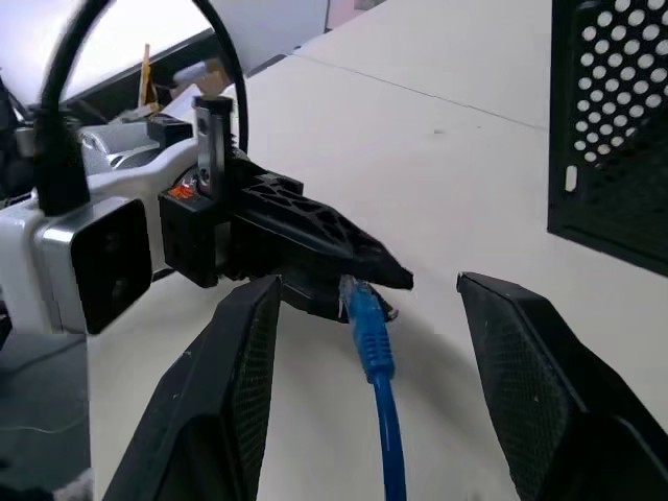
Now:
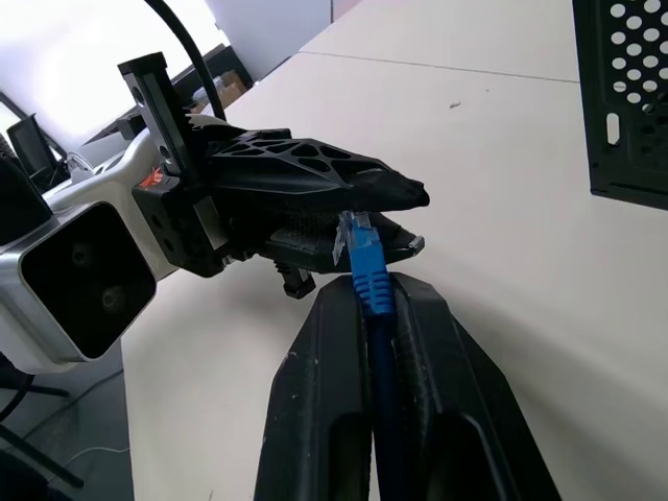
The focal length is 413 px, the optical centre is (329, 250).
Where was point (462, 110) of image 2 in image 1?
[445, 140]
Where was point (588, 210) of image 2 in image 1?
[542, 246]
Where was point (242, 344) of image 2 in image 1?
hidden
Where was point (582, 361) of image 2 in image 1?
hidden
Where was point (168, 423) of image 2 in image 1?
[133, 399]
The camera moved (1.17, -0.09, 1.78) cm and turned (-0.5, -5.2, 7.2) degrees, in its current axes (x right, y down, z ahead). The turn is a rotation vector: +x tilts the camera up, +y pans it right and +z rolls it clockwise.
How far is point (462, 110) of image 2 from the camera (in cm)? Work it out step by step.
In image 1: (445, 140)
Lens distortion: small
Corrected for the turn = (445, 140) rotated by (0.5, 5.2, -7.2) degrees = (471, 116)
Parallax in x = 471 - 462 = 9 px, too small to triangulate
Estimated depth ≈ 33.0 cm
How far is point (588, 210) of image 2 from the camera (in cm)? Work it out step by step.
In image 1: (542, 246)
Lens distortion: small
Corrected for the turn = (542, 246) rotated by (0.5, 5.2, -7.2) degrees = (589, 212)
Parallax in y = 212 - 210 = 2 px, too small to triangulate
Estimated depth ≈ 22.1 cm
